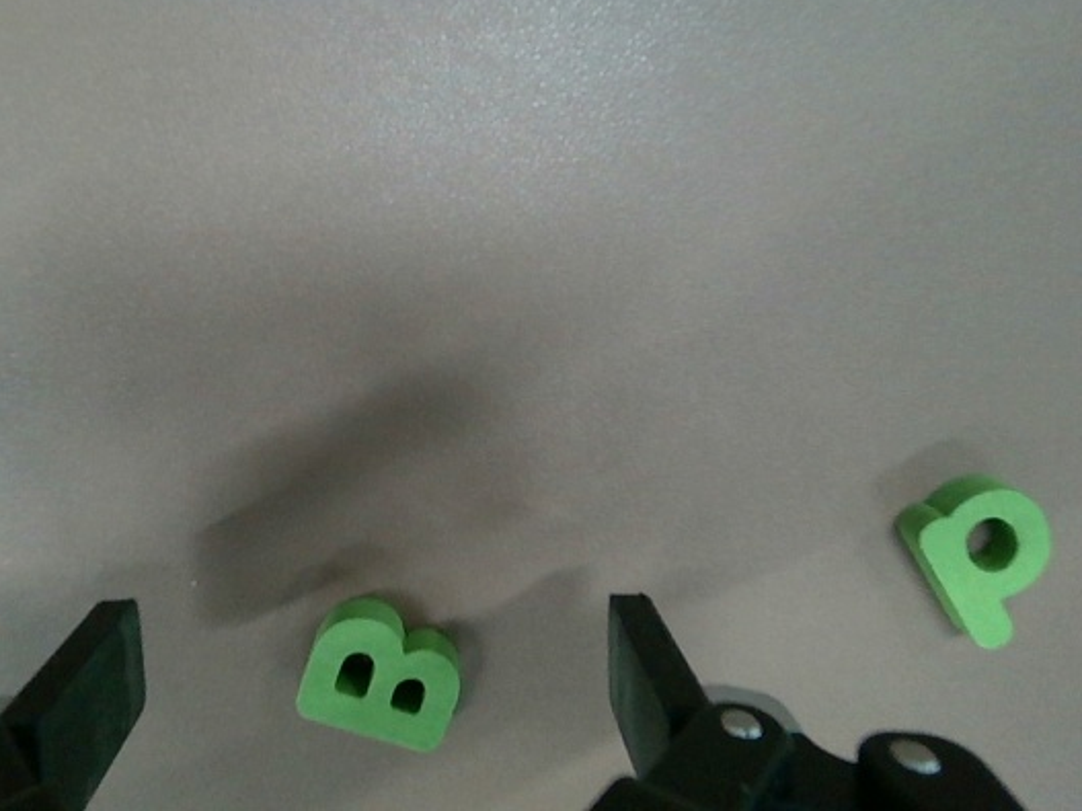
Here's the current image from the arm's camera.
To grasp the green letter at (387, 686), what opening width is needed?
3.1cm

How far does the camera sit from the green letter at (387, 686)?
15.9cm

